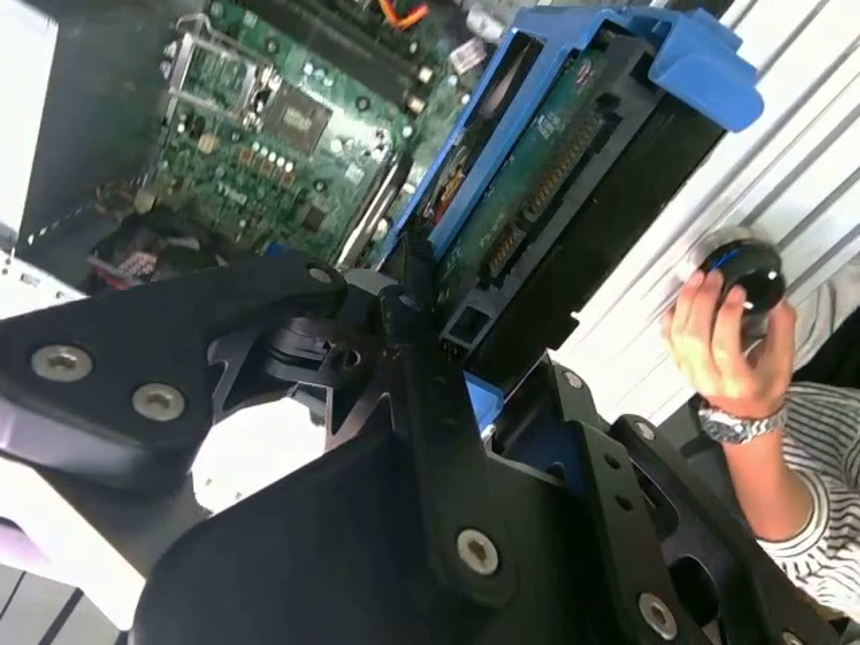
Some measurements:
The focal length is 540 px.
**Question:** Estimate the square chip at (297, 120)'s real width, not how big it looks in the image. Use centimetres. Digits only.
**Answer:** 4.3

